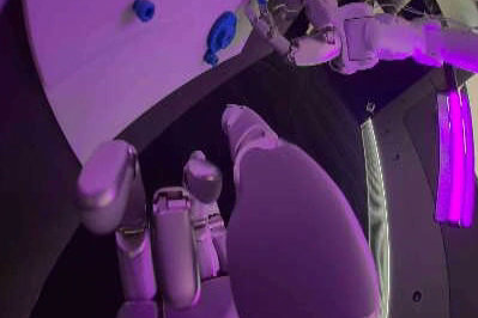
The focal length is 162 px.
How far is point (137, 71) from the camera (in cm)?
13.3
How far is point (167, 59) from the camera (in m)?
0.165
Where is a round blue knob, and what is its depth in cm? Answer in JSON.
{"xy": [220, 30], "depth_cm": 20.1}
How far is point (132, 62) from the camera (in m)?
0.120
